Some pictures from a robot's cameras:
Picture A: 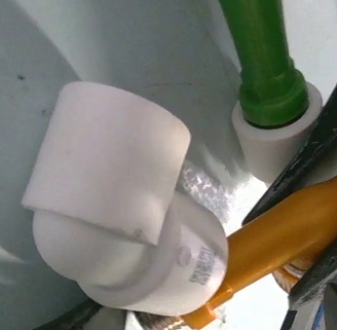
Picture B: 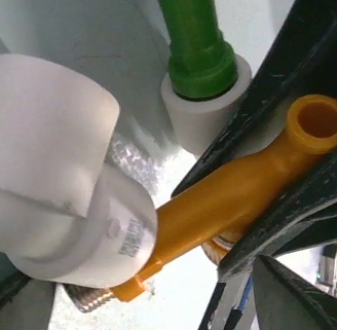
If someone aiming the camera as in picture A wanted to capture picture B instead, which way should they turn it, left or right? right
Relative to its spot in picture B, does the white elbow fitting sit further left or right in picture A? right
